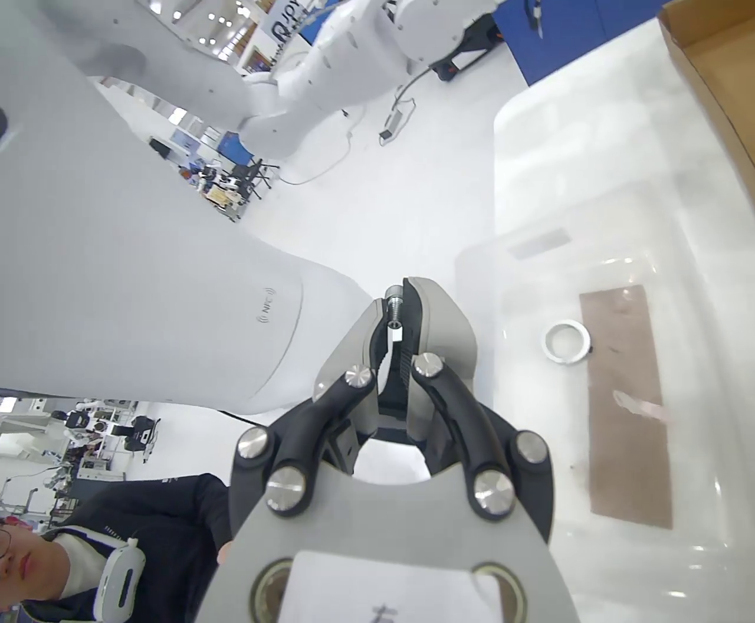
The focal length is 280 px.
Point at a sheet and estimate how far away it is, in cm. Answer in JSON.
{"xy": [627, 464], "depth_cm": 23.9}
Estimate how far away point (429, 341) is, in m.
0.10
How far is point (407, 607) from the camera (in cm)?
4.2
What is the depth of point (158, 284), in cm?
22.2
